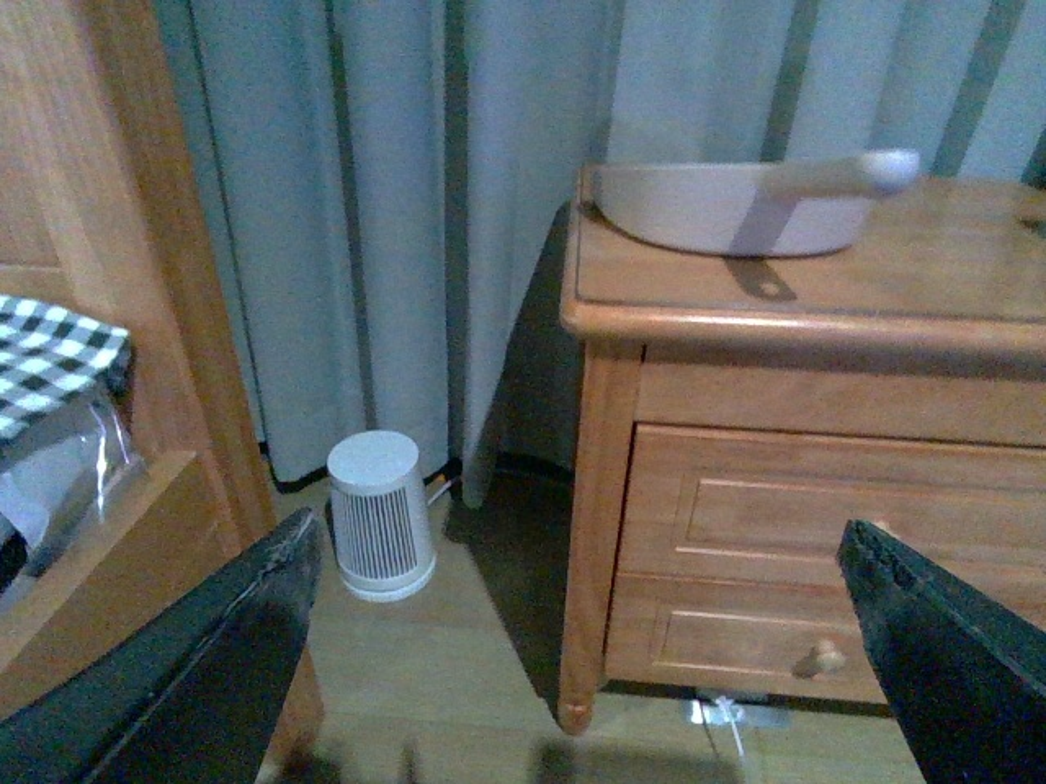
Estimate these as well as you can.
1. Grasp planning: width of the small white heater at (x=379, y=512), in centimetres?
~11.4 cm
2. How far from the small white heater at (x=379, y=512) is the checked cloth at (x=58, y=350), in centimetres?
~44.0 cm
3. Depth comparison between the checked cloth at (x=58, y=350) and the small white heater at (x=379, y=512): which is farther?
the small white heater
